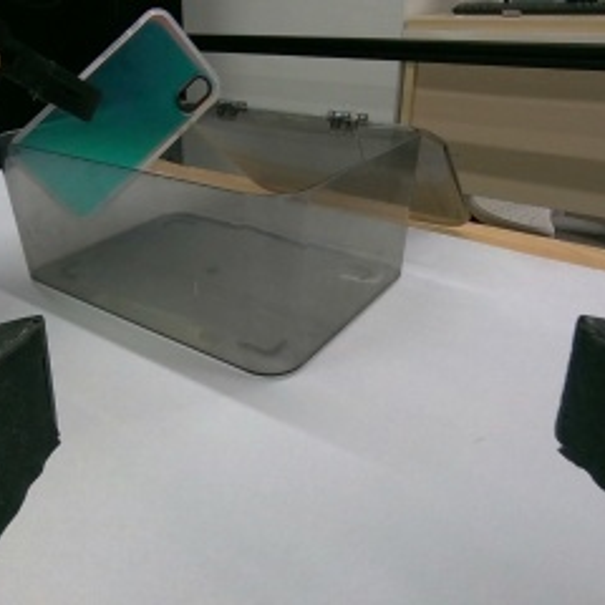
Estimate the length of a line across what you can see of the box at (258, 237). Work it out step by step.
Real size ~ 32.4 cm
Edges: (38, 279), (459, 200)
Size in pixels = sqrt((459 - 38)**2 + (279 - 200)**2) = 428 px
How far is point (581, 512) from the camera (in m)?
0.206
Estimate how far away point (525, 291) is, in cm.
36.1
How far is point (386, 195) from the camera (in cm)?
31.2
